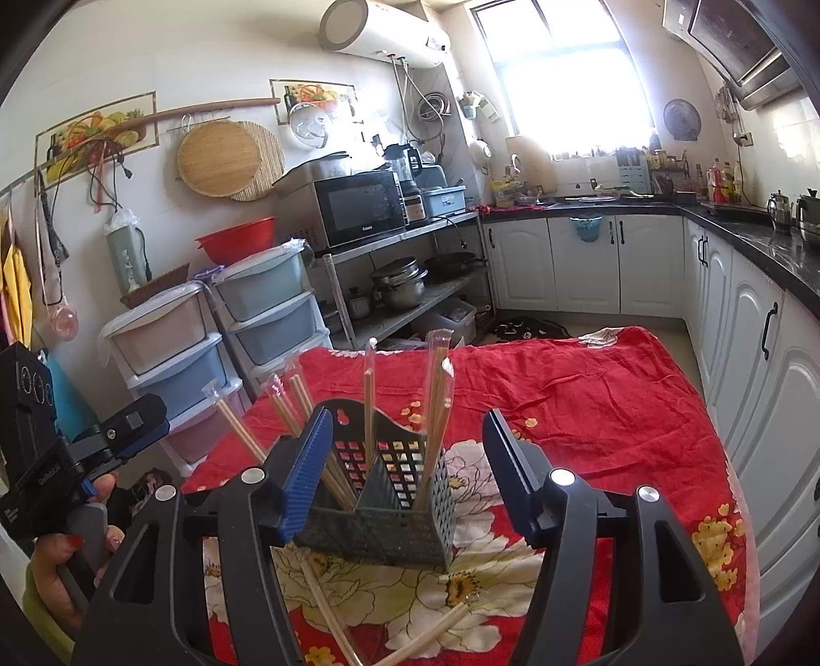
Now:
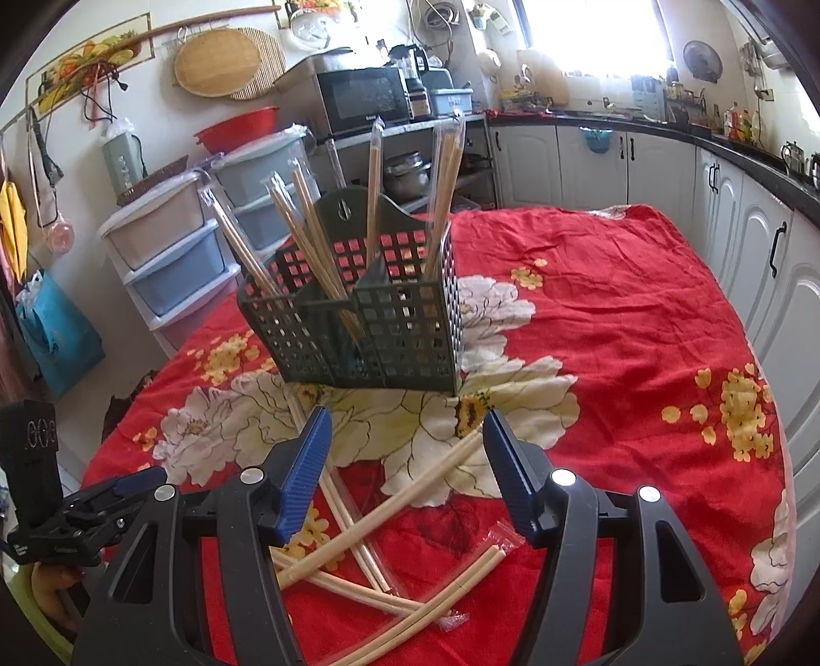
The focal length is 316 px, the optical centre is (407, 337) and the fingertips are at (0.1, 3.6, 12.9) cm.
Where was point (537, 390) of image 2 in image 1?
[517, 569]
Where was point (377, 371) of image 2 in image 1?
[379, 551]
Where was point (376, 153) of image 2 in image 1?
[371, 377]
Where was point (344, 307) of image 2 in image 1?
[348, 516]
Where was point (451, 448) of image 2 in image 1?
[442, 615]
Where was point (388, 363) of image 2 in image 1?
[388, 549]
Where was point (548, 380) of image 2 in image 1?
[526, 559]
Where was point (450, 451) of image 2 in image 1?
[442, 619]
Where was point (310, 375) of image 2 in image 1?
[319, 544]
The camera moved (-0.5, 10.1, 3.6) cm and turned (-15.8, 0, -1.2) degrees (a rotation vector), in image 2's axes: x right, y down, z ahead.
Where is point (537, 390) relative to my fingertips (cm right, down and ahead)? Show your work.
In image 1: (517, 569)
Lens distortion: too large to triangulate
Depth by eye ~ 21.9 cm
Right of the camera ~ 9.8 cm
Down from the camera ~ 3.9 cm
From the fingertips = (right, down, depth) - fingertips = (9.8, 3.9, 21.9) - (0.1, 3.6, 12.9) = (9.7, 0.3, 9.0) cm
Is that point where the fingertips would close? no
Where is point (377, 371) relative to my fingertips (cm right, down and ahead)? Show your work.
In image 1: (379, 551)
Lens distortion: too large to triangulate
Depth by eye ~ 25.7 cm
Right of the camera = (x - centre x) * depth / focal length = (377 - 407) * 25.7 / 316 = -2.4 cm
Down from the camera = (y - centre y) * depth / focal length = (371 - 337) * 25.7 / 316 = 2.8 cm
From the fingertips = (right, down, depth) - fingertips = (-2.4, 2.8, 25.7) - (0.1, 3.6, 12.9) = (-2.5, -0.8, 12.8) cm
Is that point where the fingertips would close? no
